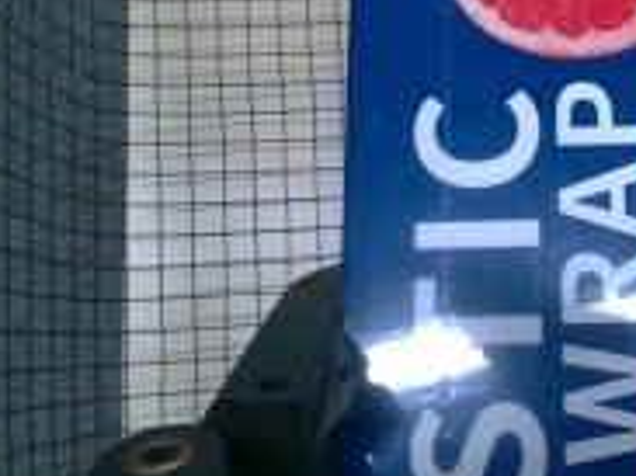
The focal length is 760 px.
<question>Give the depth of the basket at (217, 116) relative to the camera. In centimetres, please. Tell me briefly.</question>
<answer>The range from the camera to the basket at (217, 116) is 37.4 centimeters.</answer>
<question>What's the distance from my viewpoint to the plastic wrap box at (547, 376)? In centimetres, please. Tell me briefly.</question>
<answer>The distance between the lens and the plastic wrap box at (547, 376) is 7.7 centimeters.</answer>
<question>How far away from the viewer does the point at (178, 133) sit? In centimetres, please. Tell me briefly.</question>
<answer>Measured from the camera, the point at (178, 133) is 37.4 centimeters away.</answer>
